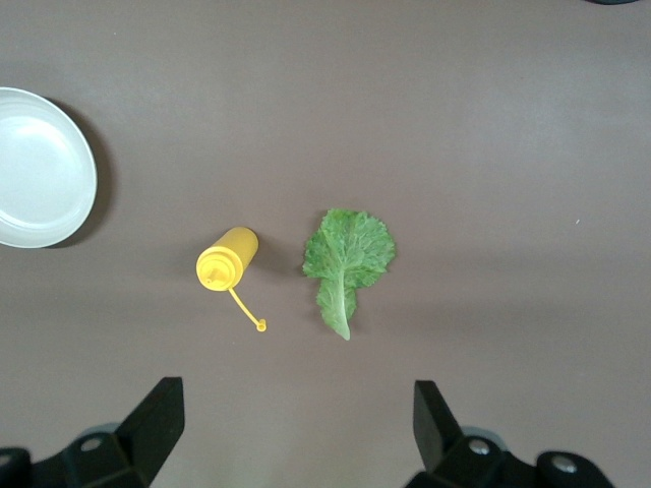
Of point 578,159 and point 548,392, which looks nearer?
point 578,159

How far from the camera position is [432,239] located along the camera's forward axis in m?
0.541

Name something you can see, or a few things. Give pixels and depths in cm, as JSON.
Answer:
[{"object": "beige plate", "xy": [41, 168], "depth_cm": 50.8}, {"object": "yellow squeeze bottle", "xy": [229, 259], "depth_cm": 39.7}, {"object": "green lettuce leaf", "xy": [348, 255], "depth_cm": 52.3}]

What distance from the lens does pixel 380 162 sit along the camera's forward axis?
0.518 m

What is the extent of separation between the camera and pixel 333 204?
0.529 m

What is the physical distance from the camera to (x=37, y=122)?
1.622ft

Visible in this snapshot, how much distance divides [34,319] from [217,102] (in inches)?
16.02

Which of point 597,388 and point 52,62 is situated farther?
point 597,388

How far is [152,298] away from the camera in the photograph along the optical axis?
1.817 feet

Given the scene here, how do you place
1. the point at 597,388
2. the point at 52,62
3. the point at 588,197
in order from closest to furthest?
the point at 52,62 → the point at 588,197 → the point at 597,388

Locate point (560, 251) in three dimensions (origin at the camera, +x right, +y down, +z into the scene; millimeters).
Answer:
(326, 8, 547)

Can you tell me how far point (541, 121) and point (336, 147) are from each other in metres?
0.270

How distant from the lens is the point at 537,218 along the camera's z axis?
536 mm

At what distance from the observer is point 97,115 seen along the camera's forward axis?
0.501m

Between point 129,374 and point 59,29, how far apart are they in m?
0.469

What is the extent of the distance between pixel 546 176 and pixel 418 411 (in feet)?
1.596

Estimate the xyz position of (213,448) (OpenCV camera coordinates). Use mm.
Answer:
(-179, 316, 607)

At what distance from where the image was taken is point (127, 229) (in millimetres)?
533
